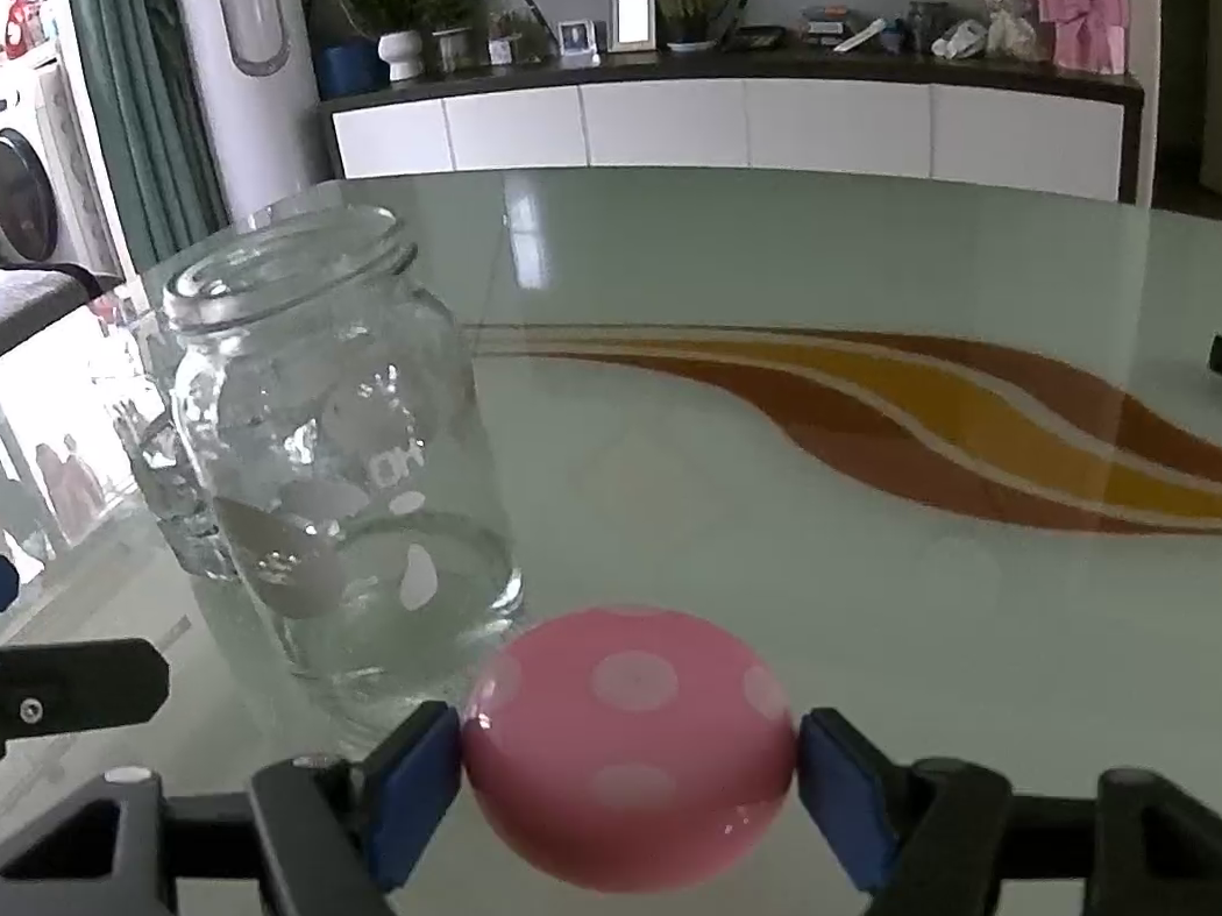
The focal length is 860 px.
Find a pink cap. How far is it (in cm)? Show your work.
Pixel: (626, 746)
Edges: (463, 750), (796, 750)
Apparent size = 796 − 463 = 333 px
Real size ≈ 4.8 cm
Depth = focal length × real size / apparent size = 860 × 4.8 / 333 = 12.4 cm
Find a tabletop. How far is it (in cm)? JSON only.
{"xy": [973, 546], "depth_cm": 26.1}
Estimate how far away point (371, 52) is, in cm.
200.0
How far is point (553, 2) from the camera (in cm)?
188.0
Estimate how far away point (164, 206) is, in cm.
191.9
